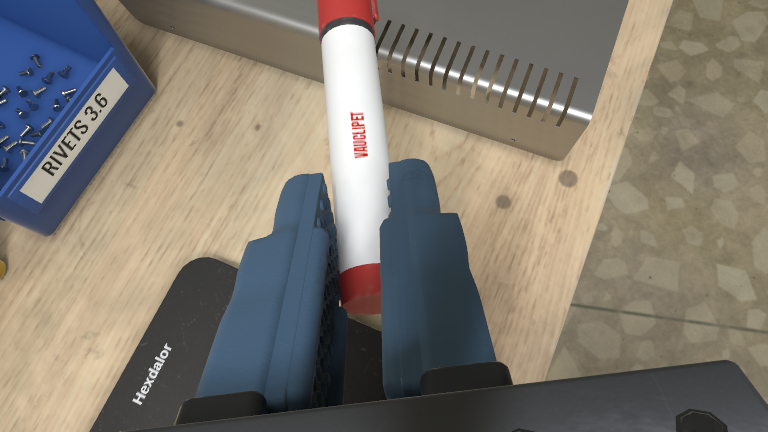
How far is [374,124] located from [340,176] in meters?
0.019

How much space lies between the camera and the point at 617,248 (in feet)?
4.373

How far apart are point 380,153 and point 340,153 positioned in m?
0.011

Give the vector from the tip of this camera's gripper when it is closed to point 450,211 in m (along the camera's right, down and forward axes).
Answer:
(0.055, -0.002, 0.273)

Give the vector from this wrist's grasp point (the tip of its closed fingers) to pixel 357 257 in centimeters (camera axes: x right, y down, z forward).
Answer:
(-0.1, 1.1, -1.0)

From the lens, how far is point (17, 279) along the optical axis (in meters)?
0.422

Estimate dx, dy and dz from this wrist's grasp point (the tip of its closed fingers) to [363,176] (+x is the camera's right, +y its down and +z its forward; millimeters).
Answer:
(0, -10, -1)

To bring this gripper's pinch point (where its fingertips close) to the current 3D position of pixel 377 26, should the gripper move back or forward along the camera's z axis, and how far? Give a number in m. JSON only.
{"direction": "forward", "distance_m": 0.233}

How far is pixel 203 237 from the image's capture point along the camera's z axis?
0.427 metres

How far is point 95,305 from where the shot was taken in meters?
0.413

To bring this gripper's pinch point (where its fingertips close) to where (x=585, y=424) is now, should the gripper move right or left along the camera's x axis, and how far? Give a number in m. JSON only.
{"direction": "right", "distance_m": 0.026}

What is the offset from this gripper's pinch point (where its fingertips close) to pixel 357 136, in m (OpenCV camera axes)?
(-0.002, -0.021, 0.004)

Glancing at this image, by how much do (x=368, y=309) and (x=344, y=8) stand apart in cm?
9.3

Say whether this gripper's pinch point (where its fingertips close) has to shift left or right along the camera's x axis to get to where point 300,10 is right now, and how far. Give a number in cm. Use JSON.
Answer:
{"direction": "left", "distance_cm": 5.2}

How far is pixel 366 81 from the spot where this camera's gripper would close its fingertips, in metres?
0.040

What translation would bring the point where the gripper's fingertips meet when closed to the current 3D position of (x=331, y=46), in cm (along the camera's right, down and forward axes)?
(-1.1, -5.0, 2.0)

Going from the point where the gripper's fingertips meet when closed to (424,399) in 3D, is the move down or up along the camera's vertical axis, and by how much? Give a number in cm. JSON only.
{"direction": "down", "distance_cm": 2.2}

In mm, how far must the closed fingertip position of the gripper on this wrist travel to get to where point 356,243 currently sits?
12

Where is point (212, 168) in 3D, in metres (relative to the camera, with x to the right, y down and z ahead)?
(-0.133, -0.037, 0.445)

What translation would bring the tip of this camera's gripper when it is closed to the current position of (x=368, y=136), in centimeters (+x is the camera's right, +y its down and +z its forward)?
(0.1, -2.1, 0.4)
